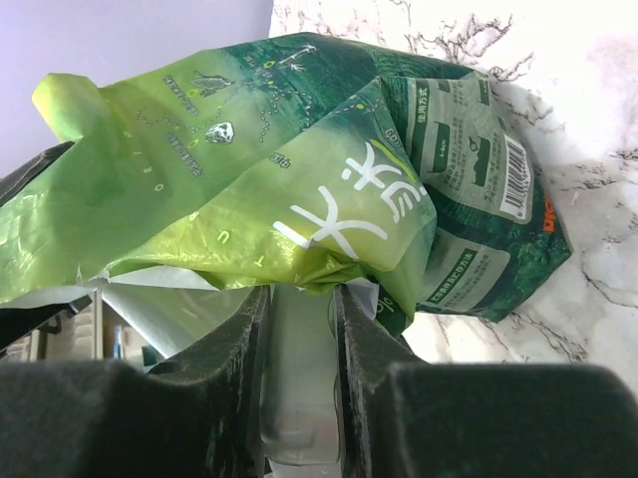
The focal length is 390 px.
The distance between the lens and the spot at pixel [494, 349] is 24 centimeters.
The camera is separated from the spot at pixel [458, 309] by 20 centimeters.
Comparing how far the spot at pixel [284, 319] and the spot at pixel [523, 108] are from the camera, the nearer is the spot at pixel [284, 319].
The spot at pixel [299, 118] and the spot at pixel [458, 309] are 12 centimeters apart.
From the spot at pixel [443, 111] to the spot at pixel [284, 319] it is 12 centimeters.
